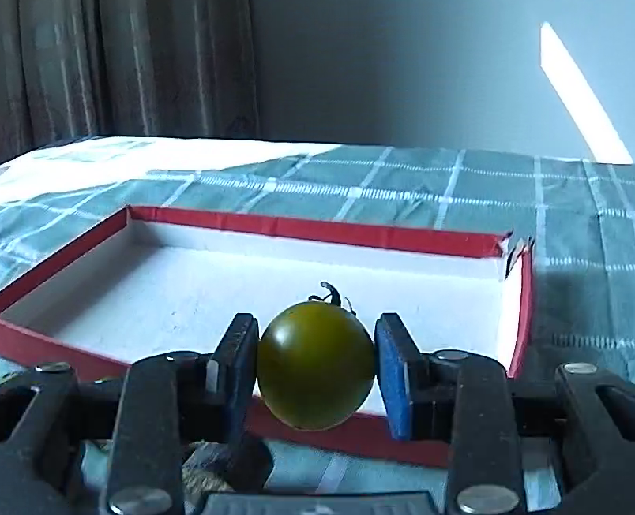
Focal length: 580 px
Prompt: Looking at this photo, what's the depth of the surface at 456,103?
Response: 1.192 m

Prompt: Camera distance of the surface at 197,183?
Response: 0.623 m

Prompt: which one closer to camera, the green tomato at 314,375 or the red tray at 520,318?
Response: The green tomato

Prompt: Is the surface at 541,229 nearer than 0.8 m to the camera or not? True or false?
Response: True

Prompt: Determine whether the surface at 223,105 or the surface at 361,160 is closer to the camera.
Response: The surface at 361,160

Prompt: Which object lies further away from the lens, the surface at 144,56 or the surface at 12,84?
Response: The surface at 144,56

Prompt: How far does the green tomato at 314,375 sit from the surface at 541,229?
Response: 0.409 m

